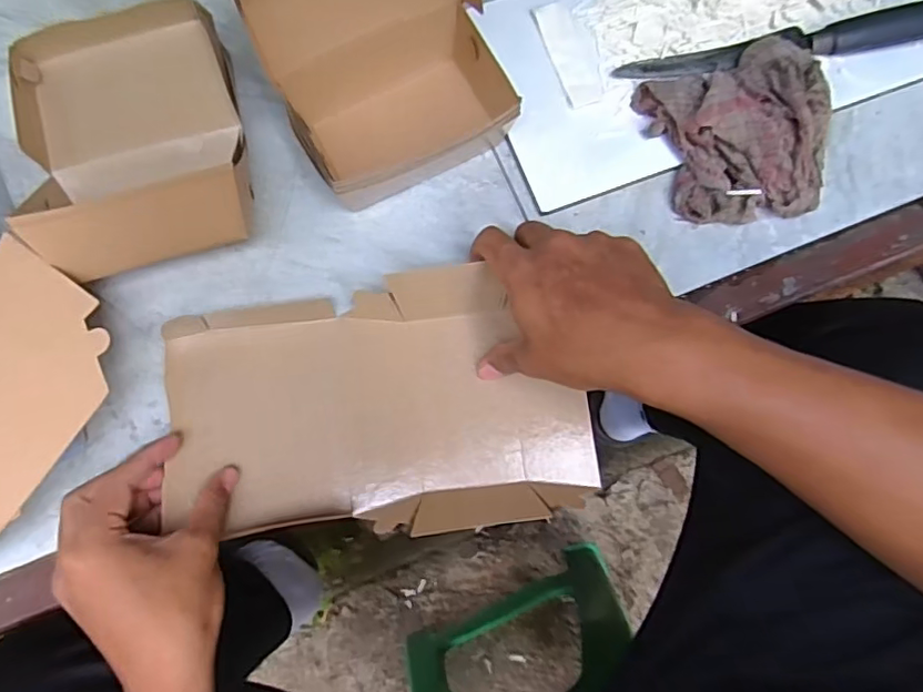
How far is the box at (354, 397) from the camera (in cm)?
42.6
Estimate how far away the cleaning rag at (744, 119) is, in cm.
44.9
